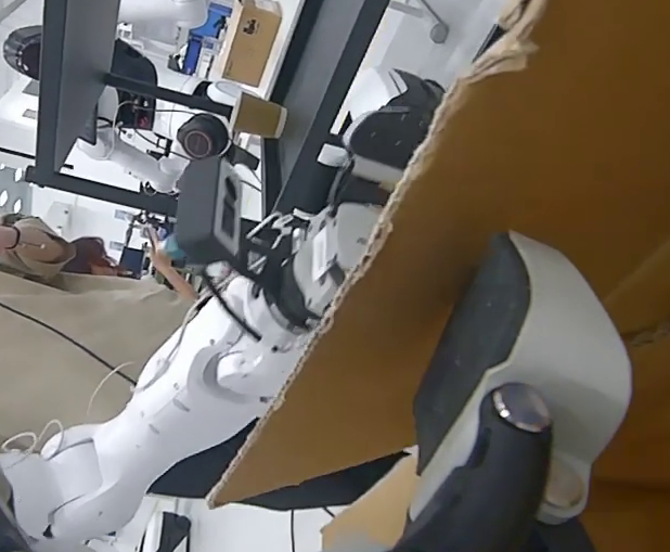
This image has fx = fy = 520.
1. For this photo, is the spot at (42, 282) or the spot at (601, 213) closer to the camera? Tell me briefly.
The spot at (601, 213) is nearer the lens.
2. Checking: how far is the spot at (68, 348) from my camera right now? Tell me briefly.
It's 72 centimetres away.
3. How far away from the viewer does the spot at (436, 185) sit? Tell me briefly.
Somewhere near 10 centimetres.
4. Tell me if the spot at (421, 418) is beyond 16 centimetres from the camera.
no
5. Depth-wise, which is further back, the spot at (576, 386) or the spot at (633, 298)? Tell me briefly.
the spot at (633, 298)
6. What is the distance between the spot at (601, 213) and the spot at (421, 418), measured point to point? Tell me briefly.
roughly 5 centimetres
7. How far apart are the spot at (633, 298) and the spot at (576, 386) in real space, point to point? Tell me briefly.
The distance is about 6 centimetres.
